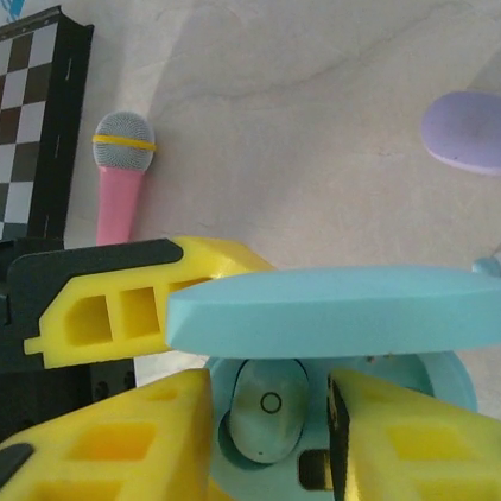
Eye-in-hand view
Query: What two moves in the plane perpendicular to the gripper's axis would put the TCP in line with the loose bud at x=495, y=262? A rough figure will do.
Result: In the gripper's own frame, pointing the fingers straight at the loose bud at x=495, y=262 calls for a shift of 12 centimetres right and 6 centimetres down.
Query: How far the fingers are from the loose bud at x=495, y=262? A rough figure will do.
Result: Distance is 20 centimetres.
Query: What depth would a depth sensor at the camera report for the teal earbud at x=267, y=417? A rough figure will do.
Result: I'd say 9 centimetres.
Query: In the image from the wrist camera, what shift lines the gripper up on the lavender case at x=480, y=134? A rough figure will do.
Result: 11 centimetres right and 0 centimetres up, then it's aligned.
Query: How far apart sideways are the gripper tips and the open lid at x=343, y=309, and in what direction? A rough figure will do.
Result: Around 1 centimetre right.
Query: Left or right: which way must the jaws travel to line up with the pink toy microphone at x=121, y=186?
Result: I'm going with left.
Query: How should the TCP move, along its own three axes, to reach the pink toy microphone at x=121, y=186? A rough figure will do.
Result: Using the gripper's own axes, the move from the fingertips to the pink toy microphone at x=121, y=186 is 12 centimetres left, 8 centimetres down and 29 centimetres forward.
